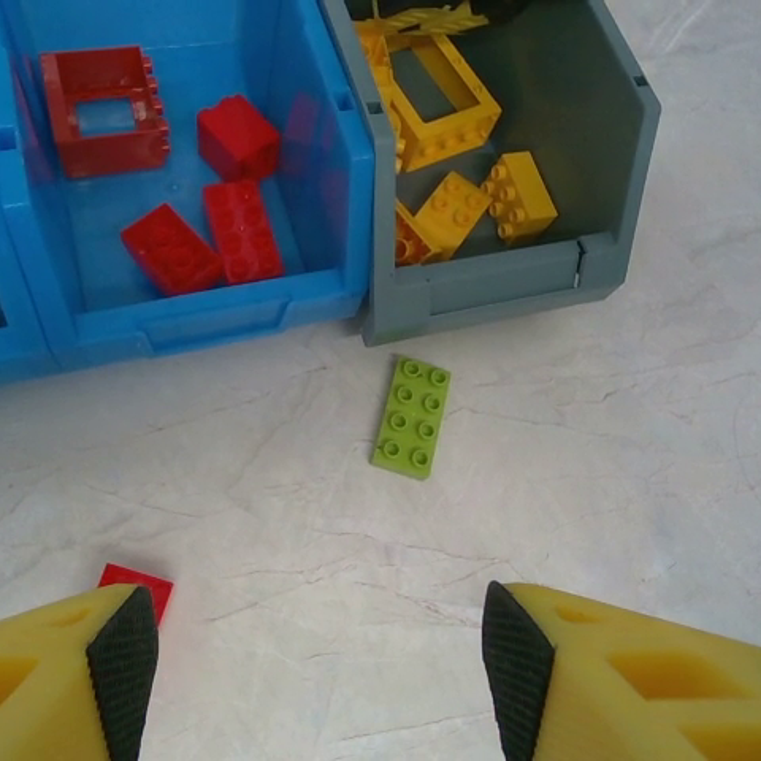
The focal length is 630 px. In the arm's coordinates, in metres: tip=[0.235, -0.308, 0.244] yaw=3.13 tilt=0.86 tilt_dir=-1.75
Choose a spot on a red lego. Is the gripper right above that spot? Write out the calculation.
Red lego: at (113, 72)
Going straight down, the gripper lands at: (225, 631)
Gap right in the image: about -0.084 m
Gap up in the image: about 0.312 m
Image right, in the arm's axes = (cos(yaw), sin(yaw)) = (cos(3.13), sin(3.13)) = (-1.000, 0.012)
Image up, in the arm's axes = (-sin(yaw), cos(yaw)) = (-0.012, -1.000)
Move = gap right * image right + gap up * image up = -0.084 * (-1.000, 0.012) + 0.312 * (-0.012, -1.000) = (0.080, -0.313) m
Goal = tip + move = (0.235, -0.308) + (0.080, -0.313) = (0.315, -0.621) m
Distance to move = sqrt(0.080^2 + (-0.313)^2) = 0.323 m
Lined up (within 0.02 m)? 0.323 >= 0.02, so no
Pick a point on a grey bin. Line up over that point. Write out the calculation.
Grey bin: at (562, 70)
Going straight down, the gripper lands at: (225, 631)
Gap right in the image: about 0.168 m
Gap up in the image: about 0.291 m
Image right, in the arm's axes = (cos(yaw), sin(yaw)) = (cos(3.13), sin(3.13)) = (-1.000, 0.012)
Image up, in the arm's axes = (-sin(yaw), cos(yaw)) = (-0.012, -1.000)
Move = gap right * image right + gap up * image up = 0.168 * (-1.000, 0.012) + 0.291 * (-0.012, -1.000) = (-0.171, -0.289) m
Goal = tip + move = (0.235, -0.308) + (-0.171, -0.289) = (0.064, -0.597) m
Distance to move = sqrt((-0.171)^2 + (-0.289)^2) = 0.336 m
Lined up before moving (within 0.02 m)? 0.336 >= 0.02, so no
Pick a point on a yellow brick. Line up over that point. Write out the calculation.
Yellow brick: at (522, 206)
Going straight down, the gripper lands at: (225, 631)
Gap right in the image: about 0.163 m
Gap up in the image: about 0.236 m
Image right, in the arm's axes = (cos(yaw), sin(yaw)) = (cos(3.13), sin(3.13)) = (-1.000, 0.012)
Image up, in the arm's axes = (-sin(yaw), cos(yaw)) = (-0.012, -1.000)
Move = gap right * image right + gap up * image up = 0.163 * (-1.000, 0.012) + 0.236 * (-0.012, -1.000) = (-0.166, -0.234) m
Goal = tip + move = (0.235, -0.308) + (-0.166, -0.234) = (0.069, -0.542) m
Distance to move = sqrt((-0.166)^2 + (-0.234)^2) = 0.287 m
Lined up before moving (within 0.02 m)? 0.287 >= 0.02, so no
